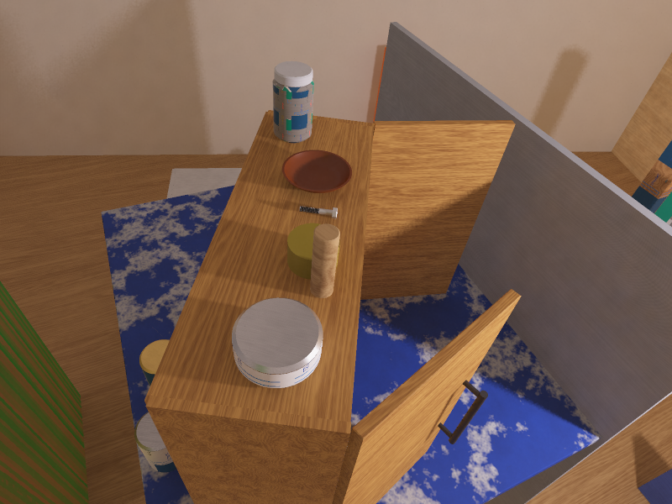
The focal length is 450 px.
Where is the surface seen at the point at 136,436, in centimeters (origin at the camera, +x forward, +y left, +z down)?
(74.0, 32.8, 30.3)

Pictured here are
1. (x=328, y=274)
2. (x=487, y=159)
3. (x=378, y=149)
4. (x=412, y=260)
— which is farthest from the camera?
(x=412, y=260)

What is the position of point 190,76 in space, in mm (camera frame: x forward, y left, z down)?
(2594, 840, -1014)

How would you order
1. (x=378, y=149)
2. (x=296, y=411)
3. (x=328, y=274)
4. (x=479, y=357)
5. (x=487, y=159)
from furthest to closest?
(x=487, y=159), (x=378, y=149), (x=479, y=357), (x=328, y=274), (x=296, y=411)

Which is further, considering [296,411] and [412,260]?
[412,260]

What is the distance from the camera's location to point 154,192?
2.672 m

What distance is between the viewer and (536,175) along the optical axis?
2.982 feet

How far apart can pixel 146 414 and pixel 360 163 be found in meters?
0.552

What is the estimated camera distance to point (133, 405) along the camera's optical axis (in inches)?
34.88

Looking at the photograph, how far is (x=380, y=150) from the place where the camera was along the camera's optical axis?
0.799m

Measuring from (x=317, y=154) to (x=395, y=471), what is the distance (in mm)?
504

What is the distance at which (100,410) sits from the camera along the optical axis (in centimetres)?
175.6

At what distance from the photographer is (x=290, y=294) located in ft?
1.624

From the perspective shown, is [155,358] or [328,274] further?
[155,358]

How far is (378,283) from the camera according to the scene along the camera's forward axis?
107.5cm

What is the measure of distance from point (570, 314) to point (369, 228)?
1.461 feet

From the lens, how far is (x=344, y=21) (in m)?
2.491

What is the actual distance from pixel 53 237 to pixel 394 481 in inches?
89.91

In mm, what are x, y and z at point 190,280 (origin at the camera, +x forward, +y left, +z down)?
(1112, 360, 72)

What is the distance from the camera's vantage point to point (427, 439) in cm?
74.7

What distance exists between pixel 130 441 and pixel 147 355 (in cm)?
107.2

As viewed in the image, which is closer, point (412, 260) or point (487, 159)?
point (487, 159)

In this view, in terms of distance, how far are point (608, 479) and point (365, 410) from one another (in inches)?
54.94
